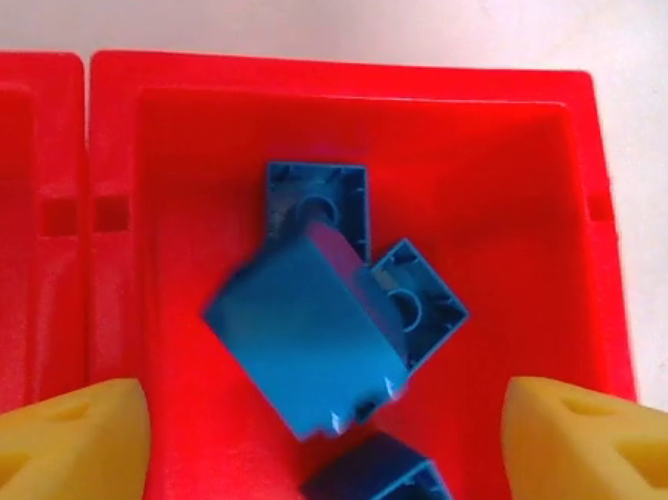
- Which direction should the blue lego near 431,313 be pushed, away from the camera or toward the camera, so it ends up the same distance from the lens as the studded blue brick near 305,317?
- toward the camera
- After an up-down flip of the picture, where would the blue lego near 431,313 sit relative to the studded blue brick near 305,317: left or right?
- right
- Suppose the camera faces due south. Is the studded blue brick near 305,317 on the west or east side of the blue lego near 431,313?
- east
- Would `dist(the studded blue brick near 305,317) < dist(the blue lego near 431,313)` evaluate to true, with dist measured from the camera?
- yes
